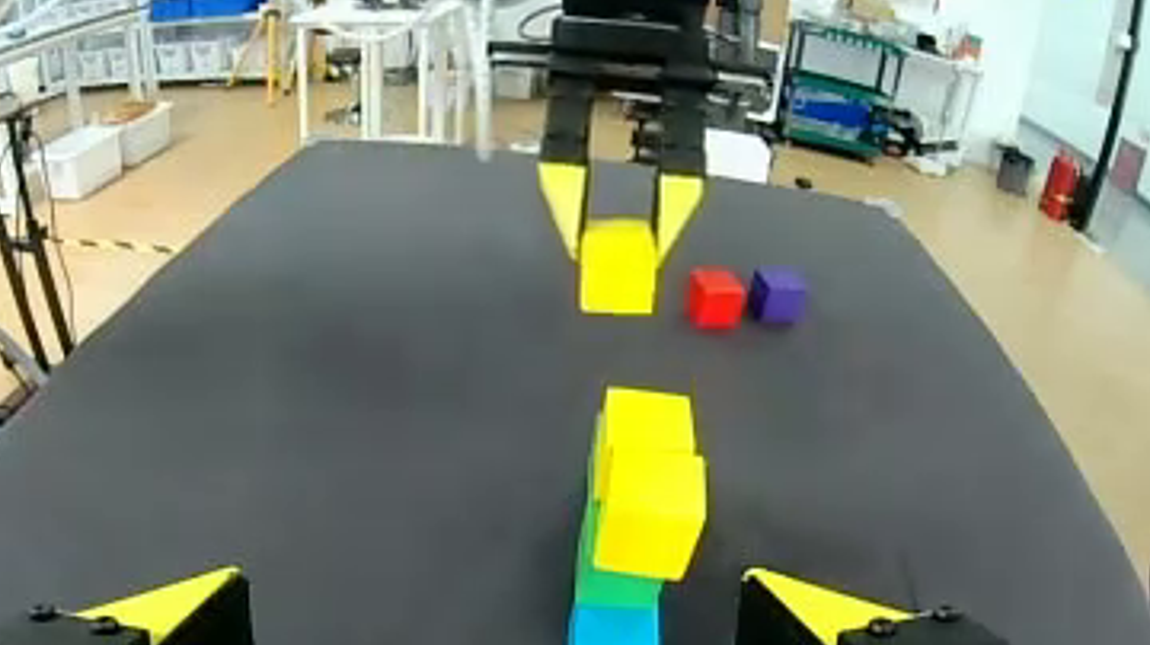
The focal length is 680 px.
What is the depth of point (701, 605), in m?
0.26
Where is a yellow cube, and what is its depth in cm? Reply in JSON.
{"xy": [614, 269], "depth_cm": 27.9}
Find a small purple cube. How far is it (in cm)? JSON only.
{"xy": [777, 295], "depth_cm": 45.0}
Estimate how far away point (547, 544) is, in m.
0.29
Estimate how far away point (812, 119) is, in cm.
372.6
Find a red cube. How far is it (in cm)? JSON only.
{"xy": [713, 288], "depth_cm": 44.0}
